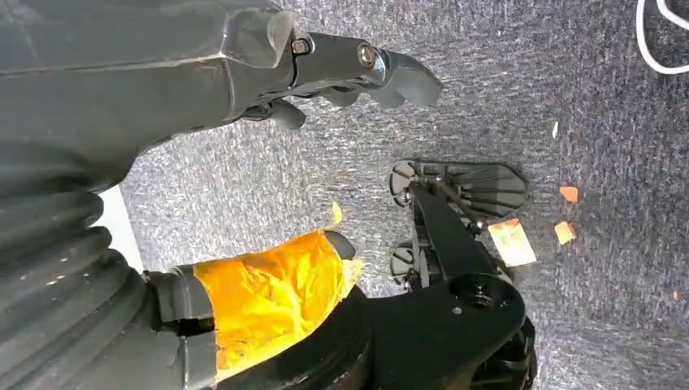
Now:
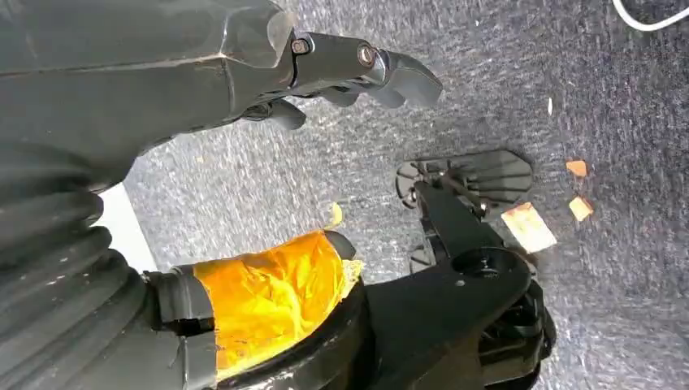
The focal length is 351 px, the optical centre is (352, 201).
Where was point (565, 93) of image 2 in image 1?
[572, 119]
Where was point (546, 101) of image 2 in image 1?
[552, 123]
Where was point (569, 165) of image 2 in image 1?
[562, 189]
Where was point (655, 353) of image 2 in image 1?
[605, 373]
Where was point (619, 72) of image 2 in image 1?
[628, 108]
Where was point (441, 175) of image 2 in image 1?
[437, 179]
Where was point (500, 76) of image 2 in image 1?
[512, 91]
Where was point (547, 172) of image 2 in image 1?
[539, 193]
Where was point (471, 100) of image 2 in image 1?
[479, 109]
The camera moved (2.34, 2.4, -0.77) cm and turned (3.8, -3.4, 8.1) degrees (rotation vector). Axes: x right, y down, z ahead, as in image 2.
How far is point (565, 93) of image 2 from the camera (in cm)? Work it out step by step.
Match in image 1: (572, 119)
Lens distortion: small
With the camera's turn undone = (572, 119) rotated by (-3.8, 3.4, -8.1) degrees = (585, 108)
Disparity in x = 585 - 565 = 20 px
Pixels from centre = 585 - 352 = 233 px
Depth = (focal length · move right - pixels from centre · move ahead) / disparity = (351 · 2.34 - 233 · (-0.77)) / 20 = (821.34 - (-179.41)) / 20 = 1000.75 / 20 = 50.0 cm
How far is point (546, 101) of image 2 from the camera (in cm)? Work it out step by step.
Match in image 1: (552, 123)
Lens distortion: small
With the camera's turn undone = (552, 123) rotated by (-3.8, 3.4, -8.1) degrees = (565, 115)
Disparity in x = 565 - 546 = 19 px
Pixels from centre = 565 - 352 = 213 px
Depth = (focal length · move right - pixels from centre · move ahead) / disparity = (351 · 2.34 - 213 · (-0.77)) / 19 = (821.34 - (-164.01)) / 19 = 985.35 / 19 = 51.9 cm
